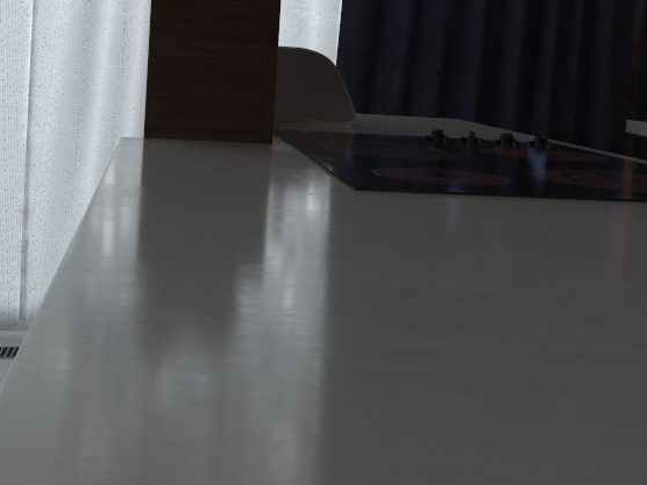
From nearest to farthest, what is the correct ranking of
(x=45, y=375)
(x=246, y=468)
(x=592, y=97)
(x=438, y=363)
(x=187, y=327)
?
1. (x=246, y=468)
2. (x=45, y=375)
3. (x=438, y=363)
4. (x=187, y=327)
5. (x=592, y=97)

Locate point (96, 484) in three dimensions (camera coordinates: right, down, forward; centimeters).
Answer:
(-6, 6, 29)

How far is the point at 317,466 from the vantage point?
306mm

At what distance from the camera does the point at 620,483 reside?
0.31 metres

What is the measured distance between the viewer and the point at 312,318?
48 centimetres

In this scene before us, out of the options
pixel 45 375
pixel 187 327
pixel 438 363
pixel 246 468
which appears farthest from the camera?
pixel 187 327

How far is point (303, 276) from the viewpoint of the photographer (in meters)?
0.57

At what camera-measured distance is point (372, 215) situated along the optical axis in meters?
0.81

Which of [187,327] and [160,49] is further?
[160,49]

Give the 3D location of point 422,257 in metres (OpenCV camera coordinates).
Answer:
(0.06, 0.01, 0.64)

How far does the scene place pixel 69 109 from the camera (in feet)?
10.1

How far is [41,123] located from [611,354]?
2.84 m

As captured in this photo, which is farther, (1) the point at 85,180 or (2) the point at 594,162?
(1) the point at 85,180

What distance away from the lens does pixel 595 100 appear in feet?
10.8

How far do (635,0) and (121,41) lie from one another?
1.65 meters

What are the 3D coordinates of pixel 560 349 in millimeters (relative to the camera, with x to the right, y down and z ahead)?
(102, 46, 448)

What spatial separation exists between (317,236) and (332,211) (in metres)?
0.13

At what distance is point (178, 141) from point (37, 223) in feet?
6.18

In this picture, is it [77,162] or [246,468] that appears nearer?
[246,468]

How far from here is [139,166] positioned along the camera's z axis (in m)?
1.05

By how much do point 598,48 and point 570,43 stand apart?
0.33 feet

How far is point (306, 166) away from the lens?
115 centimetres

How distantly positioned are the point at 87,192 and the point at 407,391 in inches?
114
